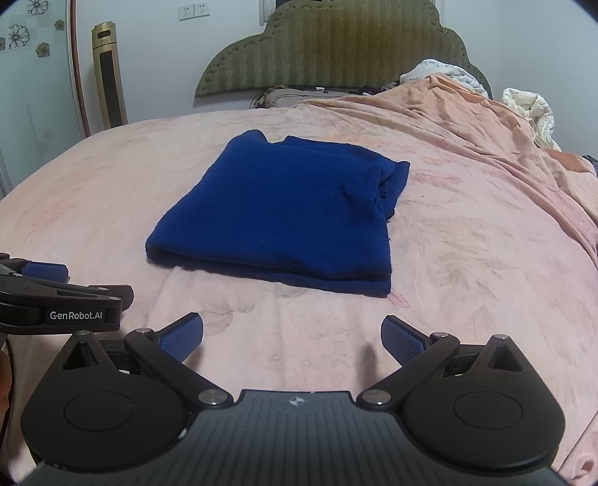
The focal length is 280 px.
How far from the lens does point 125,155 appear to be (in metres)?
0.457

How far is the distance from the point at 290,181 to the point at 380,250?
121mm

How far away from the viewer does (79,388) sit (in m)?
0.047

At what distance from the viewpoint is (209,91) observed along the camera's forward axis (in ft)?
4.230

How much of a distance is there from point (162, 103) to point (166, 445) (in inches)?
66.79

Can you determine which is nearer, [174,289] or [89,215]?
[174,289]

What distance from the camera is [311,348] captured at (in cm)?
16.1

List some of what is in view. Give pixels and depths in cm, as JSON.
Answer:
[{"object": "pink bedsheet", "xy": [467, 262], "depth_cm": 21.1}, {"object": "dark blue knitted garment", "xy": [284, 213], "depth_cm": 23.6}, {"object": "green padded headboard", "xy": [336, 49], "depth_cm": 125.3}, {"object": "pillow", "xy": [284, 95], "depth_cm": 112.4}, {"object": "bunched orange blanket", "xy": [486, 123], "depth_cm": 52.2}]

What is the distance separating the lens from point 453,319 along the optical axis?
169mm

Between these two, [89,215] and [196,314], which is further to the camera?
[89,215]

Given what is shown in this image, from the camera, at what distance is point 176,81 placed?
1.226m

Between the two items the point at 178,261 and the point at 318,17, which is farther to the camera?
the point at 318,17

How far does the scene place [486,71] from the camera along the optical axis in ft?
4.667

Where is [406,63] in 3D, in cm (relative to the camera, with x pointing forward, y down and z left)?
(135.1, -116.3, -67.4)

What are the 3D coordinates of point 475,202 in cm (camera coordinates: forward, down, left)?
(29.3, -6.0, -22.2)

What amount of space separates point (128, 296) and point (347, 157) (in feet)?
0.921

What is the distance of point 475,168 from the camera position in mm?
369

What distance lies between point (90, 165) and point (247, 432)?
0.614 meters
